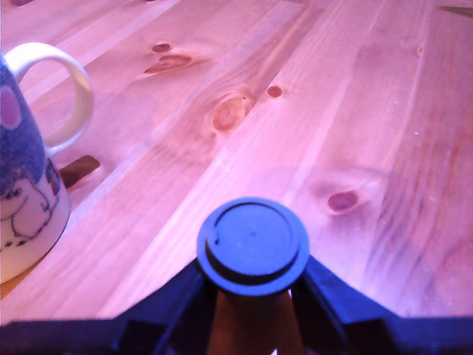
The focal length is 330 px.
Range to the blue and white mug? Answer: 0.137m
